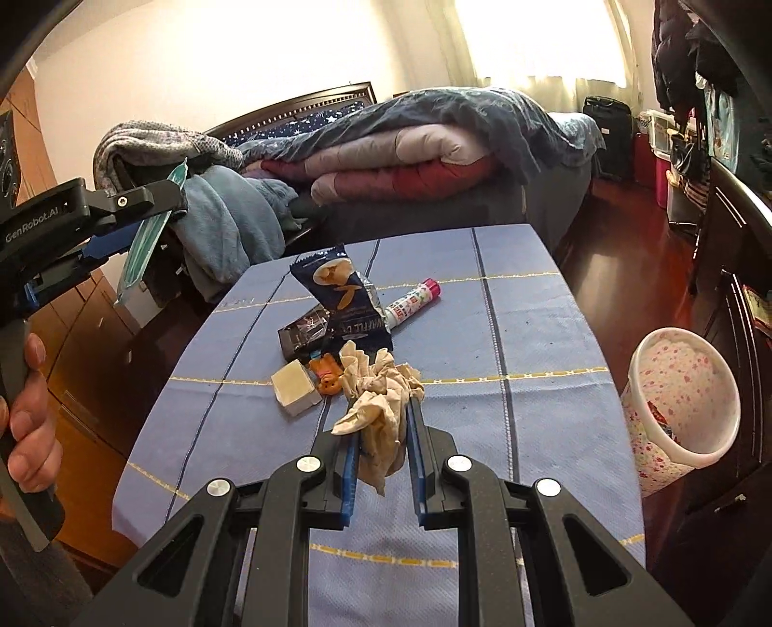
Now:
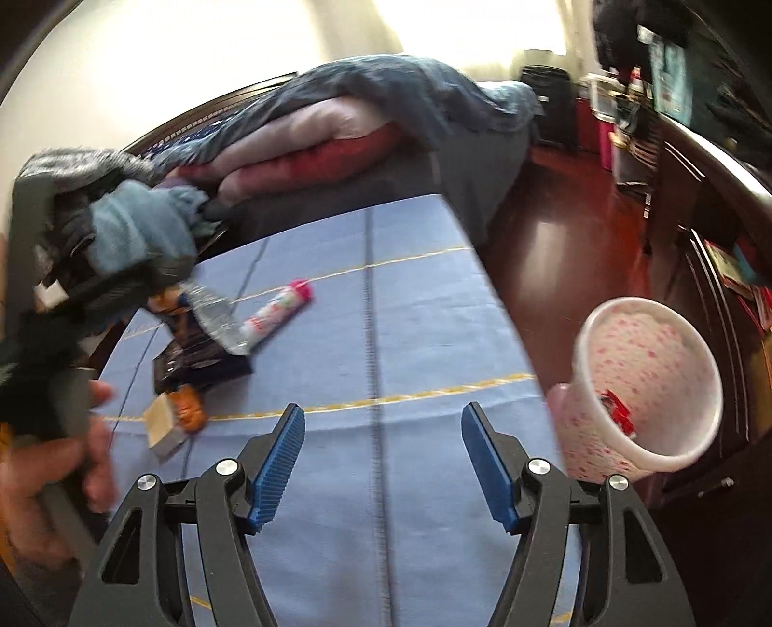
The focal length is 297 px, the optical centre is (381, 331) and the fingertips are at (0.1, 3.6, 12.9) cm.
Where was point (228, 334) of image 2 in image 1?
[383, 314]
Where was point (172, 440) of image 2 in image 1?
[308, 400]
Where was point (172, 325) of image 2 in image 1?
[328, 300]
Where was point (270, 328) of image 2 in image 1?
[406, 315]
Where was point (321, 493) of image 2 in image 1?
[465, 440]
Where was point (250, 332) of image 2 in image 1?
[391, 316]
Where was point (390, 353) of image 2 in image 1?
[511, 345]
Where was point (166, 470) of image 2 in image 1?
[296, 429]
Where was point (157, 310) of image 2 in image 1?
[321, 284]
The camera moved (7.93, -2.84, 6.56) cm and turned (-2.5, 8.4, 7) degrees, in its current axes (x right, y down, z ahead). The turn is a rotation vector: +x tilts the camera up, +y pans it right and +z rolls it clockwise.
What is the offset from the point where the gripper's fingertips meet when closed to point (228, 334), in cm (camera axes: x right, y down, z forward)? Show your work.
Match in image 1: (383, 314)
Lens distortion: too large to triangulate
Estimated depth: about 21.3 cm
Right of the camera: about -12.1 cm
Down from the camera: about 0.2 cm
From the fingertips = (right, down, depth) - fingertips = (-12.1, 0.2, 21.3) - (0.1, 3.6, 12.9) = (-12.2, -3.4, 8.4) cm
Is that point where the fingertips would close? no
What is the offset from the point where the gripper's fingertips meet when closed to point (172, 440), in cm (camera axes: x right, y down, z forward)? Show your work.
Match in image 1: (308, 400)
Lens distortion: too large to triangulate
Estimated depth: about 19.6 cm
Right of the camera: about -18.0 cm
Down from the camera: about 9.3 cm
From the fingertips = (right, down, depth) - fingertips = (-18.0, 9.3, 19.6) - (0.1, 3.6, 12.9) = (-18.1, 5.7, 6.7) cm
Is that point where the fingertips would close? no
